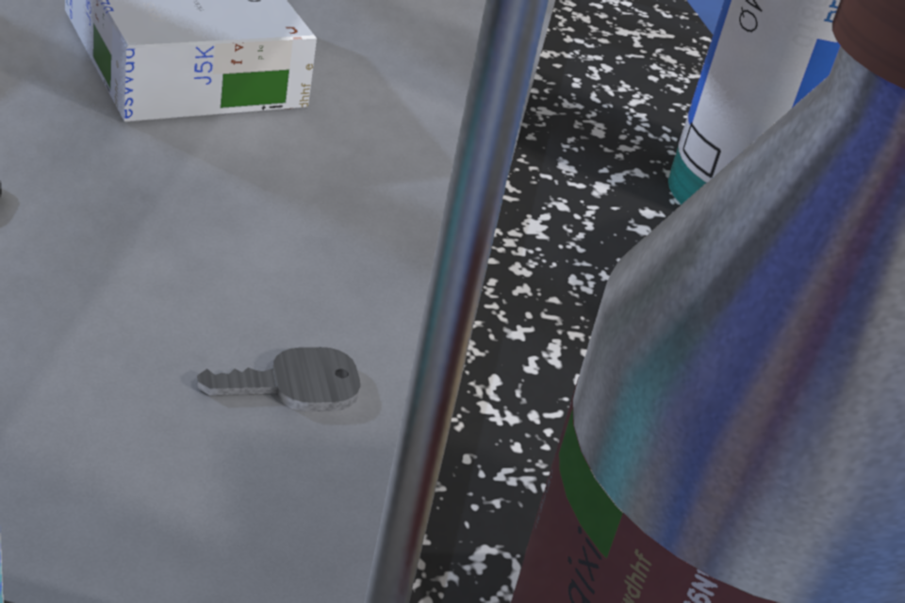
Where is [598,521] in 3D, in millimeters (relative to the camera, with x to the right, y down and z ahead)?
(21, 32, 193)

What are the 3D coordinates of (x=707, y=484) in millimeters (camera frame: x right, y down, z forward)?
(33, 24, 174)

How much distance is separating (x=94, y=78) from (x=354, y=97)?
0.313ft

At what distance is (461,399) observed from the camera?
384mm

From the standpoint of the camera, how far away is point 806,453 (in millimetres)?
167

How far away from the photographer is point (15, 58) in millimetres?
485

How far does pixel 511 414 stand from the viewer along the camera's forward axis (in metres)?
0.38

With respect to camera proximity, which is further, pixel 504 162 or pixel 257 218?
pixel 257 218

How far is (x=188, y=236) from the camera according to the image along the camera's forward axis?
1.362 ft

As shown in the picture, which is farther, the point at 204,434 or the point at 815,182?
the point at 204,434

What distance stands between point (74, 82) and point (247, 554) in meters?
0.23

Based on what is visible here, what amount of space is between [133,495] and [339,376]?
0.236 feet

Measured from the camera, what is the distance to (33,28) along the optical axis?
1.657 ft

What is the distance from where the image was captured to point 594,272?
1.470 feet

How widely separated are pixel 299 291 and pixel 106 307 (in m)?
0.06

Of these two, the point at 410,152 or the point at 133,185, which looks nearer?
the point at 133,185

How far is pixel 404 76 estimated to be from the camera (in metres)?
0.53
